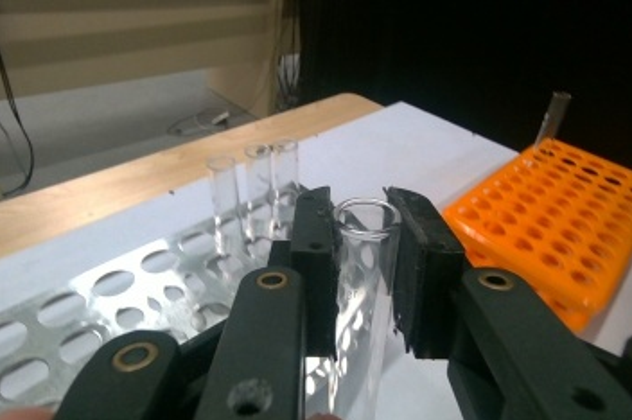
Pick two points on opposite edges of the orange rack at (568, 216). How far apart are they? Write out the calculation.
Physical size ≈ 14.1 cm
Edges: (505, 165), (622, 276)
Size in the image = √((622 − 505)² + (276 − 165)²) = 161 px
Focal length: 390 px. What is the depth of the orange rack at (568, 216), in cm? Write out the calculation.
Depth = focal length × physical size / size in the image = 390 × 14.1 / 161 = 34.2 cm
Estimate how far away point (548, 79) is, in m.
0.99
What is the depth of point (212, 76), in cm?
221.2
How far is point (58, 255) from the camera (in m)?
0.29
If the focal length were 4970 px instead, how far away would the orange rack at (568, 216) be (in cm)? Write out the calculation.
Depth = focal length × physical size / size in the image = 4970 × 14.1 / 161 = 435.3 cm
